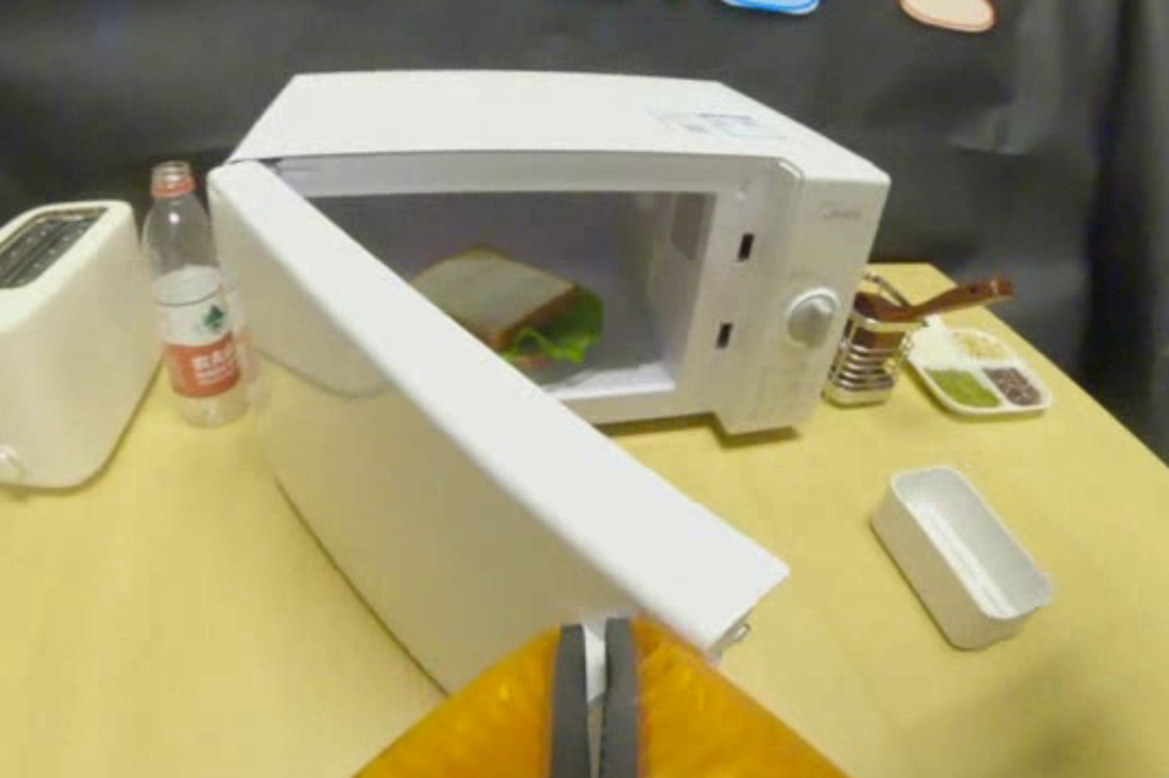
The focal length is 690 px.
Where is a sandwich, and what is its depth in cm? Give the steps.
Position in the image: (530, 315)
Edges: (424, 273), (594, 343)
Apparent span = √((594 − 424)² + (343 − 273)²) = 184 px
Actual span ≈ 17.0 cm
Distance from the camera = focal length × actual span ÷ apparent span = 690 × 17.0 ÷ 184 = 63.8 cm
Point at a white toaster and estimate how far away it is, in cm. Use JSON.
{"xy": [29, 326], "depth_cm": 36.3}
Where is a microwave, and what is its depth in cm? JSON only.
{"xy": [645, 185], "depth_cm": 44.8}
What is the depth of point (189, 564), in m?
0.400
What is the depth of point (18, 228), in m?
0.459
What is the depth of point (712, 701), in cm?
10.3
